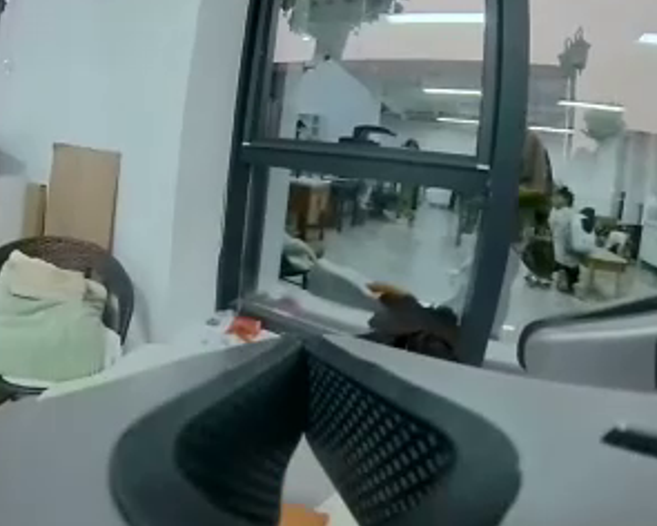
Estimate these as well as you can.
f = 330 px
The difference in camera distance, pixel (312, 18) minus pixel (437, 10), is 16 centimetres.
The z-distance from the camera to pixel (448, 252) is 113 centimetres.
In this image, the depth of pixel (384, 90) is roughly 97 centimetres.
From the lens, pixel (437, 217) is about 111 centimetres away.
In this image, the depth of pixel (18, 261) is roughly 86 centimetres.
